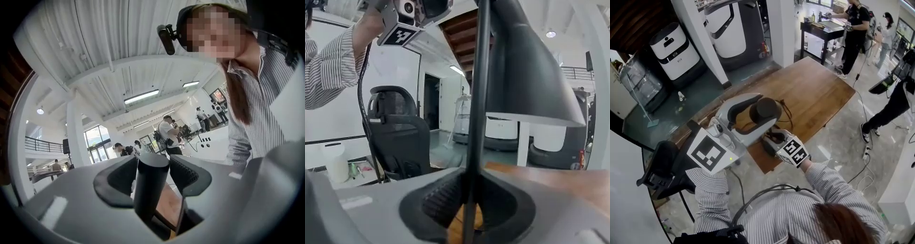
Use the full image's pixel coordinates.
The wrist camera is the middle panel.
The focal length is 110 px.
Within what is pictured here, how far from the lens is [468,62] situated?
2318 mm

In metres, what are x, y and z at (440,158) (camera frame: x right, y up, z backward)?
(-0.306, -0.635, -1.815)

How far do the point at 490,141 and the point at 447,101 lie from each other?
228.8cm

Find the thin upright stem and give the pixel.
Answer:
(481,76)

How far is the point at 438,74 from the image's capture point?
3.666m

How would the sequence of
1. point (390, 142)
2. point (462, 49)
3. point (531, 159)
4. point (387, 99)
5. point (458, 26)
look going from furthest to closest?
point (462, 49), point (458, 26), point (531, 159), point (390, 142), point (387, 99)

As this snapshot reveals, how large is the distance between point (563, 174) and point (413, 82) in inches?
57.61

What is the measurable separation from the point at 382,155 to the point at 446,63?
11.164 feet

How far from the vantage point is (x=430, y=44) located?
2320mm

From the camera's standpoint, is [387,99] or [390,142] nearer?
[387,99]

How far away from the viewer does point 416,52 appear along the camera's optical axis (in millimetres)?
1095

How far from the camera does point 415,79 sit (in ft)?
3.755

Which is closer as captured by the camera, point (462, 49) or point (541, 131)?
point (541, 131)

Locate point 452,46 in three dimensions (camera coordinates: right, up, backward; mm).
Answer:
(-154, 1647, -2037)

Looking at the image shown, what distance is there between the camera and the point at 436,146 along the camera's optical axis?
93.40 inches

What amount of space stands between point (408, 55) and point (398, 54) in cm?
13.0

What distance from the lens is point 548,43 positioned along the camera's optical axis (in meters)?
3.765

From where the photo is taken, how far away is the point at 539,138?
118.9cm
